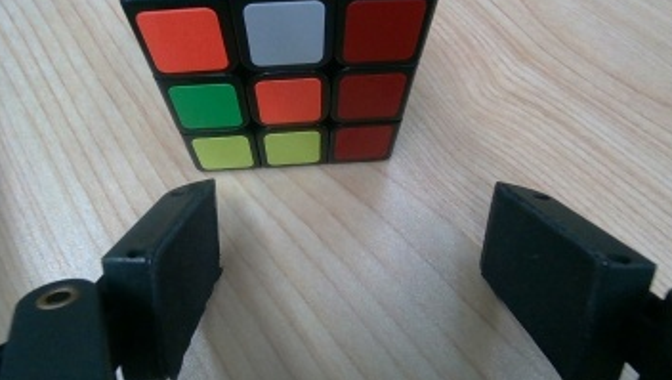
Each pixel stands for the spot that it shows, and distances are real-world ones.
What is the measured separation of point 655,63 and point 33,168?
0.657 feet

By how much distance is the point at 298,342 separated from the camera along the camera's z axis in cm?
9.5

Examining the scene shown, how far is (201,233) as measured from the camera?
77 millimetres

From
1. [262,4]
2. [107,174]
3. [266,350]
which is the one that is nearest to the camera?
[262,4]

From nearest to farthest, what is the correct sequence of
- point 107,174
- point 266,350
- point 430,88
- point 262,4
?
point 262,4
point 266,350
point 107,174
point 430,88

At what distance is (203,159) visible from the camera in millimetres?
100

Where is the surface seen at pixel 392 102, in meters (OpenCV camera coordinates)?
(0.012, -0.018, 0.087)

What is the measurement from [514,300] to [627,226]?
0.054 metres

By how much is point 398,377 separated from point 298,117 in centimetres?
6.1

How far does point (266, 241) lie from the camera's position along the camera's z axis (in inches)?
4.20

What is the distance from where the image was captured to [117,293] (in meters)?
0.058

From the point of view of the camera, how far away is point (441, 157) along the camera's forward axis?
0.123m

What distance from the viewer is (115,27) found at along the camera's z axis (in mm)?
144

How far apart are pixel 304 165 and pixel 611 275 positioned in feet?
0.254

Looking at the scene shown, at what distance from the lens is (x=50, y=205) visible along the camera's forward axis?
0.108 metres

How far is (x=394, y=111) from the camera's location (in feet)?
0.297

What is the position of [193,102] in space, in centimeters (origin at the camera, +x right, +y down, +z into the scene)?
(-2.8, -1.7, 8.0)

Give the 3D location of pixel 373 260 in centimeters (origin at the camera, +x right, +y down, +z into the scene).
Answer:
(0.9, 1.8, 10.6)

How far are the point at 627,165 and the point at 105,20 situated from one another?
6.98 inches

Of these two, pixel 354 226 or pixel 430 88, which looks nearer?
pixel 354 226

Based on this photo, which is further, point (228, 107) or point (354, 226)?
point (354, 226)

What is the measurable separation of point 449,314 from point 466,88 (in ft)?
0.240
